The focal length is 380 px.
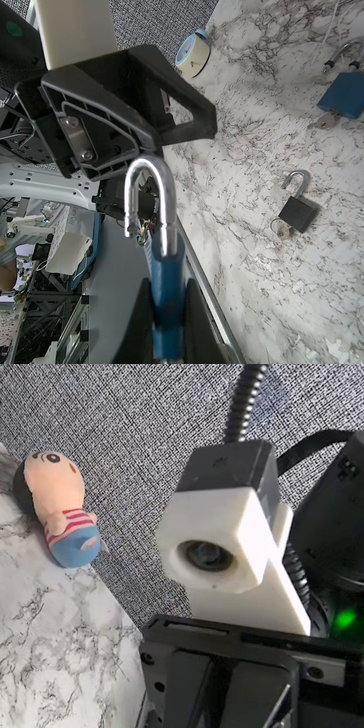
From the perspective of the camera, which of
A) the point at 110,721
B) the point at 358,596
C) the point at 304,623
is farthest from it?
the point at 110,721

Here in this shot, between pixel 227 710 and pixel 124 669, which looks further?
pixel 124 669

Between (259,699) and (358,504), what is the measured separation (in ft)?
0.360

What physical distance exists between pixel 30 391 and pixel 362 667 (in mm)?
648

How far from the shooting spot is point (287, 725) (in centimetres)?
17.3

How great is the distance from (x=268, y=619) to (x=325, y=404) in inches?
20.58

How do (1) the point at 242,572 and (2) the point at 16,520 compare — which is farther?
(2) the point at 16,520

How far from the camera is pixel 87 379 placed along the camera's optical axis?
2.095 ft

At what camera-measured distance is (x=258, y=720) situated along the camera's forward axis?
6.16 inches

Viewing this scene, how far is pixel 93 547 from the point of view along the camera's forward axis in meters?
0.544

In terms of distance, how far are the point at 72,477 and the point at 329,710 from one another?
44.5 cm

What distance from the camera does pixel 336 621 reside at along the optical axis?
10.33 inches

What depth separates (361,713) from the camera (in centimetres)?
18.0

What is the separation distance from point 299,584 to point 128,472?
0.525 meters

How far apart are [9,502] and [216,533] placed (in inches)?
18.46

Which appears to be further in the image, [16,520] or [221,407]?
[221,407]

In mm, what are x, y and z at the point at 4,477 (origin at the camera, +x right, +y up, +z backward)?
(-271, 102, -548)

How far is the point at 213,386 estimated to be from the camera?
0.638 m

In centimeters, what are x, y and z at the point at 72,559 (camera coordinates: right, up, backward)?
(-15.7, -1.8, -53.7)

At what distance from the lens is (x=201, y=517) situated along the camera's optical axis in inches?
5.49

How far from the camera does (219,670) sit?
0.597 ft

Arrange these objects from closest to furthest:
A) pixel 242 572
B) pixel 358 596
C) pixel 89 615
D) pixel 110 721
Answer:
pixel 242 572 < pixel 358 596 < pixel 110 721 < pixel 89 615

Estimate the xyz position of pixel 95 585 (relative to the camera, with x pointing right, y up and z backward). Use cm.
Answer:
(-14.1, -6.2, -61.6)
